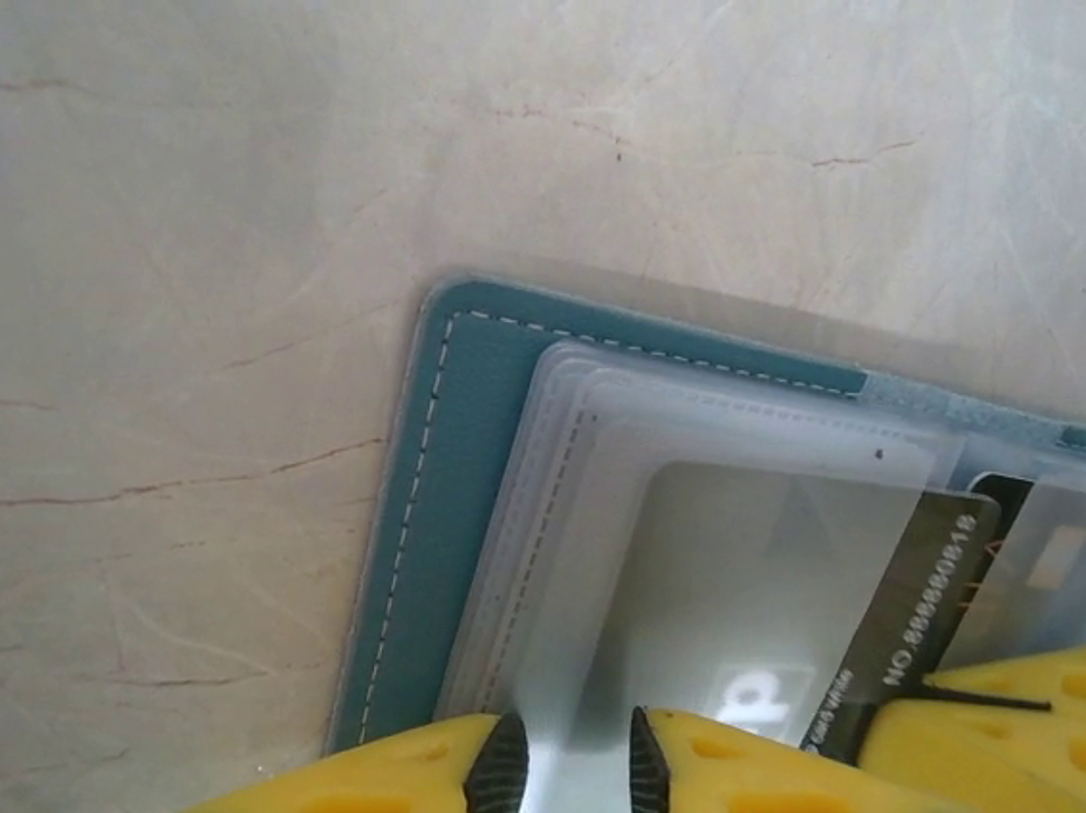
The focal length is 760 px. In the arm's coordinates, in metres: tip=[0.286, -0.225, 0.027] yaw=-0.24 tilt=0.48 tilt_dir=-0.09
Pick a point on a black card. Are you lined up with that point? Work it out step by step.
Black card: pixel (1062, 557)
Going straight down, the gripper lands at: (565, 745)
Error right in the picture ≈ 0.094 m
Error up in the picture ≈ 0.003 m
Picture right, in the arm's axes = (cos(yaw), sin(yaw)) = (cos(-0.24), sin(-0.24)) = (0.971, -0.238)
Picture up, in the arm's axes = (-sin(yaw), cos(yaw)) = (0.238, 0.971)
Move = error right * picture right + error up * picture up = 0.094 * (0.971, -0.238) + 0.003 * (0.238, 0.971) = (0.092, -0.019) m
New position = tip + move = (0.286, -0.225) + (0.092, -0.019) = (0.378, -0.244) m
Distance to move = sqrt(0.092^2 + (-0.019)^2) = 0.094 m
Lined up (within 0.02 m)? 0.094 >= 0.02, so no
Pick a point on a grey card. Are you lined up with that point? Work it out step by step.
Grey card: pixel (783, 576)
Going straight down, the gripper lands at: (565, 745)
Error right in the picture ≈ 0.030 m
Error up in the picture ≈ 0.018 m
Picture right, in the arm's axes = (cos(yaw), sin(yaw)) = (cos(-0.24), sin(-0.24)) = (0.971, -0.238)
Picture up, in the arm's axes = (-sin(yaw), cos(yaw)) = (0.238, 0.971)
Move = error right * picture right + error up * picture up = 0.030 * (0.971, -0.238) + 0.018 * (0.238, 0.971) = (0.033, 0.010) m
New position = tip + move = (0.286, -0.225) + (0.033, 0.010) = (0.319, -0.215) m
Distance to move = sqrt(0.033^2 + 0.010^2) = 0.034 m
Lined up (within 0.02 m)? 0.034 >= 0.02, so no
